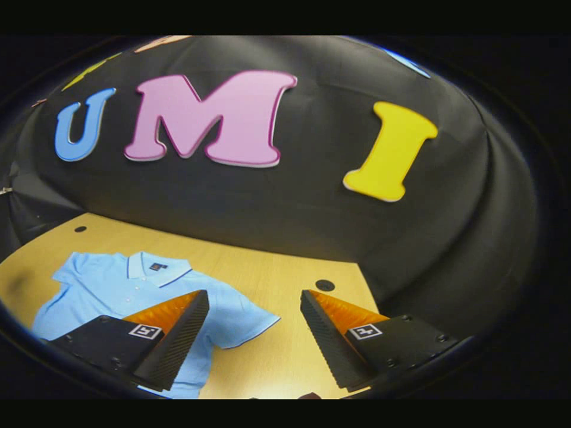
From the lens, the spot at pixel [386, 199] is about 16.3 inches away.
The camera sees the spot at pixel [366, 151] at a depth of 13.7 inches.
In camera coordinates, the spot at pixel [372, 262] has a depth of 21.8 inches.
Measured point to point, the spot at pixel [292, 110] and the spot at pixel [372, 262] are 22.3 inches apart.
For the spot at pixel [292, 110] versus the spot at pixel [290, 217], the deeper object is the spot at pixel [290, 217].
